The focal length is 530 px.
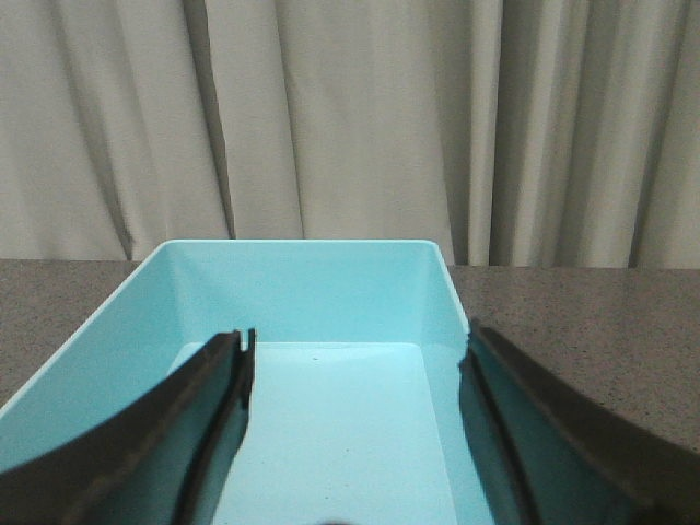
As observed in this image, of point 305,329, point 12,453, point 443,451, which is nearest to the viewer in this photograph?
point 12,453

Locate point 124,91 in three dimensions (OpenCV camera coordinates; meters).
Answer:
(-0.261, -0.169, 0.621)

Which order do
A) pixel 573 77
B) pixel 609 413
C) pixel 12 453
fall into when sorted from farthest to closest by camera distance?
pixel 573 77
pixel 12 453
pixel 609 413

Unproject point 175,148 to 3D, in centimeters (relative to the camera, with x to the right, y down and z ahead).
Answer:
(-20.2, -10.4, 62.1)

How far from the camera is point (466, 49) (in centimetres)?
60.1

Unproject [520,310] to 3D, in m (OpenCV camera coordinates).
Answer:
(0.179, 0.076, 0.568)

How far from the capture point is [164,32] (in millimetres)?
576

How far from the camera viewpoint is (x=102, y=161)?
659 mm

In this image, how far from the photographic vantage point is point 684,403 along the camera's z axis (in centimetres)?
42.2

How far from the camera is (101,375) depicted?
0.34 m

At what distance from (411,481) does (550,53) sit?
47.3 centimetres

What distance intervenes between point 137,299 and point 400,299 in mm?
220

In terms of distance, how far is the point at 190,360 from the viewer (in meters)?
0.10

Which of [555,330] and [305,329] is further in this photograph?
[555,330]

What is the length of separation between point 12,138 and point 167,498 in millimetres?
686

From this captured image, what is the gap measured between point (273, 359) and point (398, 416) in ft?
0.42

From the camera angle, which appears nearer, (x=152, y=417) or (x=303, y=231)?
(x=152, y=417)

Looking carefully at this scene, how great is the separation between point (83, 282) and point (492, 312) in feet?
1.53

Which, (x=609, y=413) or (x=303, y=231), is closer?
(x=609, y=413)

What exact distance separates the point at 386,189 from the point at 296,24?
21.0cm

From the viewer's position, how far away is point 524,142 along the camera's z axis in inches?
25.12

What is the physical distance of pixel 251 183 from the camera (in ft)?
2.09

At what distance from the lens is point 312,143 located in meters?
0.64
